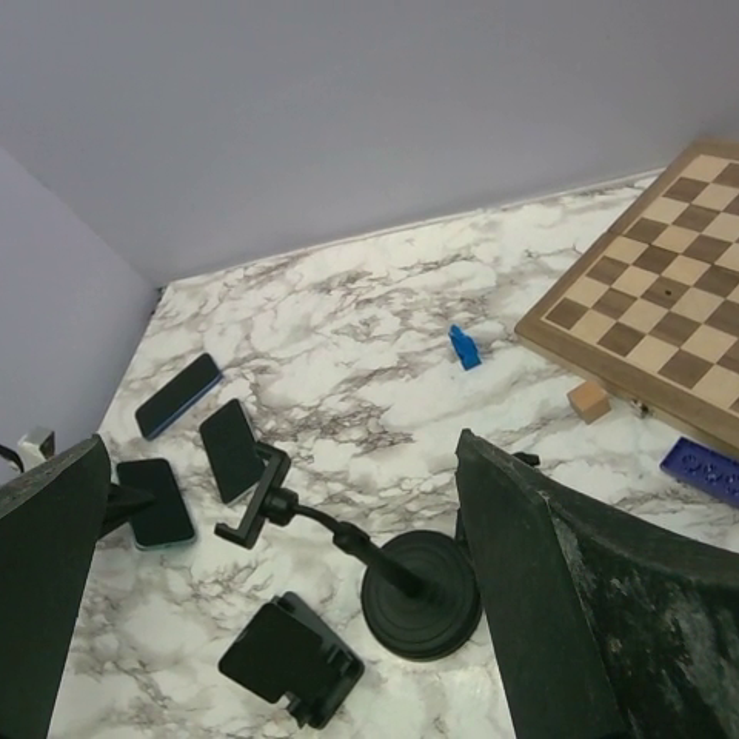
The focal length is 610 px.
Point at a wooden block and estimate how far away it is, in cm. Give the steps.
Position in the image: (590, 401)
Opposite edges: (579, 385), (599, 416)
Size in pixels = sqrt((599 - 579)**2 + (416 - 385)**2) = 37 px
Real size ~ 3.2 cm
Depth = focal length * real size / size in pixels = 610 * 3.2 / 37 = 52.8 cm
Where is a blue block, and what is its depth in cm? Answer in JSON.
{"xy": [730, 481], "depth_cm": 45.3}
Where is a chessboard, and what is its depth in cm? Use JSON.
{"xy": [673, 311], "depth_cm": 53.5}
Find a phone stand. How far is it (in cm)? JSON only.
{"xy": [290, 655], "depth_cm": 49.9}
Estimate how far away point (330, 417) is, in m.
0.712
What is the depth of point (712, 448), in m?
0.473
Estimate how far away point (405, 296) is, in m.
0.761
